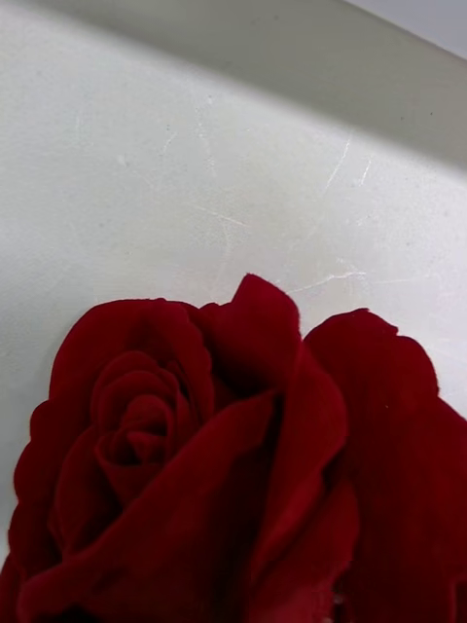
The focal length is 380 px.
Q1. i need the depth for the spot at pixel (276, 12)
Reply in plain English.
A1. 3.6 in.

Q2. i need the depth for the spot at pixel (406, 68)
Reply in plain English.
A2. 4.0 in.

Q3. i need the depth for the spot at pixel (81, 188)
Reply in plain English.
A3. 3.5 in.

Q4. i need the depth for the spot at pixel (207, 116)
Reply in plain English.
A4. 3.7 in.

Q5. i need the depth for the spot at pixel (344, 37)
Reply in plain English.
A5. 3.8 in.

